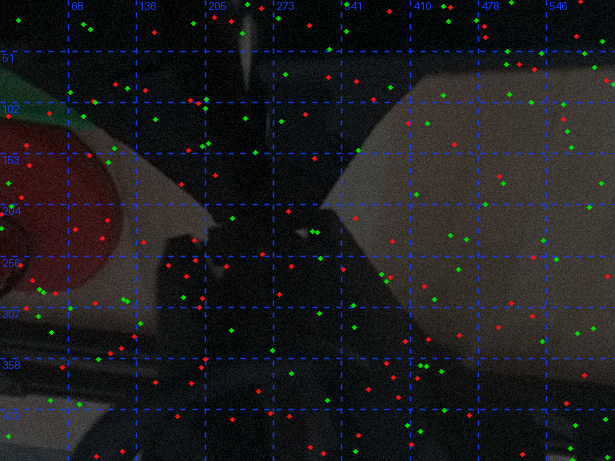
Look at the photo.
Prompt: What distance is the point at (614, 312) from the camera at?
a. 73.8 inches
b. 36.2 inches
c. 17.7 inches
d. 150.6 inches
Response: c.

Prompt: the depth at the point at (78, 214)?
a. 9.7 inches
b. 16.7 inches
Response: b.

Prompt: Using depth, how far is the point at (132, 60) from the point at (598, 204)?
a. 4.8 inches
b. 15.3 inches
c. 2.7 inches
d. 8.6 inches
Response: b.

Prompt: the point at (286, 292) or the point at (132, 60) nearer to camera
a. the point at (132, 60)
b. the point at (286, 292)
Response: a.

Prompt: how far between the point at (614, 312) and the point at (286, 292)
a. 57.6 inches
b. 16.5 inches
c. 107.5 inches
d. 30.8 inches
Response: b.

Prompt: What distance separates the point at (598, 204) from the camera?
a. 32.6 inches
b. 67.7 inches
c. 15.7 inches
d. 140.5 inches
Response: c.

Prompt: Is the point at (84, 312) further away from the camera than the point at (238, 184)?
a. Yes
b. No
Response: a.

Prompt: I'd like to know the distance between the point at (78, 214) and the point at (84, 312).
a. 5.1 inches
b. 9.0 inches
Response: a.

